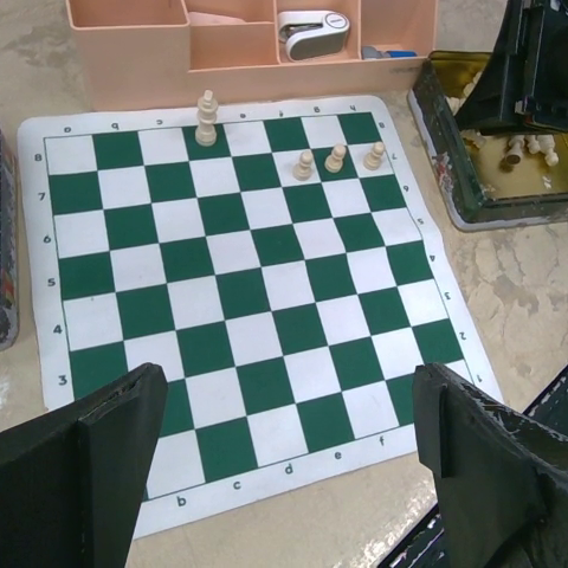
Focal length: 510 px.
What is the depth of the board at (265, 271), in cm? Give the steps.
Physical size ≈ 33.3 cm
Edges: (38, 343), (431, 219)
Size in the image = √((431 - 38)² + (343 - 219)²) = 412 px
Depth = focal length · physical size / size in the image = 510 · 33.3 / 412 = 41.2 cm
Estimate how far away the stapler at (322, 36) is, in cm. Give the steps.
Physical size ≈ 6.3 cm
Edges: (279, 36), (347, 36)
Size in the image = 347 - 279 = 68 px
Depth = focal length · physical size / size in the image = 510 · 6.3 / 68 = 47.2 cm
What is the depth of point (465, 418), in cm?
10.5
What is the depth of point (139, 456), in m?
0.124
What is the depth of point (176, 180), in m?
0.424
